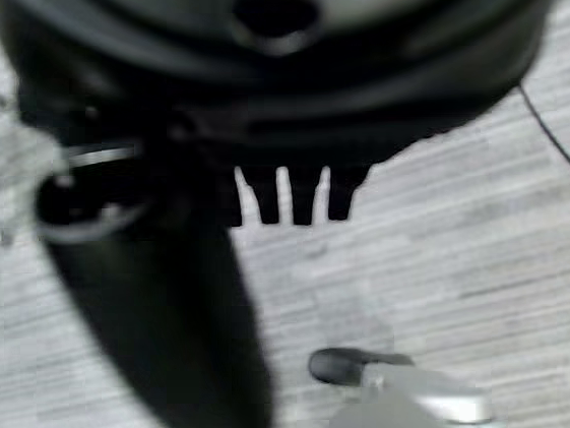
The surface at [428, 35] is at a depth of 6 centimeters.
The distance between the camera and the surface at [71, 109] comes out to 6 centimeters.
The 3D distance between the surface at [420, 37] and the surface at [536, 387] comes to 70 centimeters.
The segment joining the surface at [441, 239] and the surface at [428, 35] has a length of 60 centimeters.
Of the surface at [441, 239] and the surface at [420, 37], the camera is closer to the surface at [420, 37].
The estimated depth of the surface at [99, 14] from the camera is 5 centimeters.
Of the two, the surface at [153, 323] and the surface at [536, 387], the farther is the surface at [536, 387].
